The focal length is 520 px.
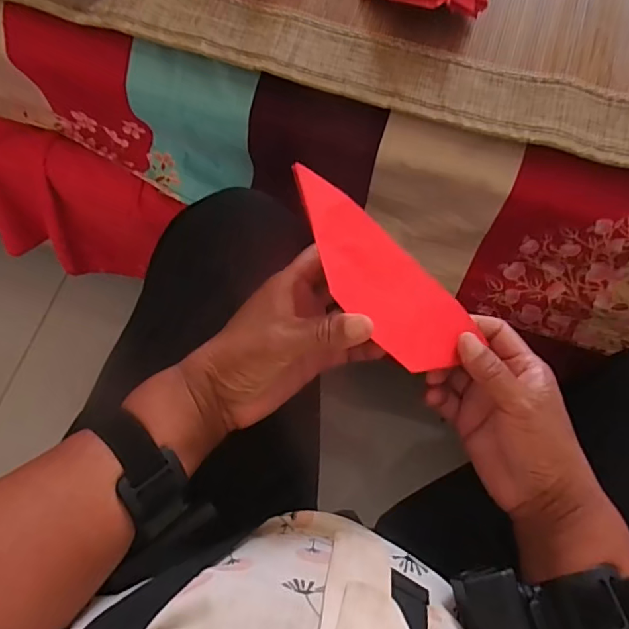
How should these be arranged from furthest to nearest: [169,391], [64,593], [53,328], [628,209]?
[53,328]
[628,209]
[169,391]
[64,593]

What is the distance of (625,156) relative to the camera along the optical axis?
1.232ft

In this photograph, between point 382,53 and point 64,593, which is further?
point 382,53

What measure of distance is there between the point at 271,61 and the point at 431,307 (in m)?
0.233

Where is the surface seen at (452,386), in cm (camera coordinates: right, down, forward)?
(10.1, 5.3, 38.0)

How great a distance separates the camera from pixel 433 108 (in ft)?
1.304

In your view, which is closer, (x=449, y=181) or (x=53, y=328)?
(x=449, y=181)

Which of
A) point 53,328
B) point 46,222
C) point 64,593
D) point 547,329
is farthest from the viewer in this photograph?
point 53,328

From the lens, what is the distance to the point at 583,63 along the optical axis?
0.405 m

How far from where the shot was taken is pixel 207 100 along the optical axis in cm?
44.0

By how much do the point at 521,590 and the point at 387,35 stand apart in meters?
0.404

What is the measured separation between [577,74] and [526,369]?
9.33 inches

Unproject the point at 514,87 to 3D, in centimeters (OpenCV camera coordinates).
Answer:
(15.4, -17.5, 40.0)

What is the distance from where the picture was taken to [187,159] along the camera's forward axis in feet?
1.669

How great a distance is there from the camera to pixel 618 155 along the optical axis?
14.83 inches

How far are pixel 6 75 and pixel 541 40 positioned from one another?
1.585 feet

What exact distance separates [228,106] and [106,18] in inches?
4.51

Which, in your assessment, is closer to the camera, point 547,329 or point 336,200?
point 336,200

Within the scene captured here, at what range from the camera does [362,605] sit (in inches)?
9.77

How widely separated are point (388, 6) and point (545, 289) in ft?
0.903

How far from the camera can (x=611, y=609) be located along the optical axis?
0.895 feet

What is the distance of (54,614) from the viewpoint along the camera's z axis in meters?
0.256

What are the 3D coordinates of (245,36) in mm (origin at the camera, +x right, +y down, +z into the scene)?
(-55, -221, 413)
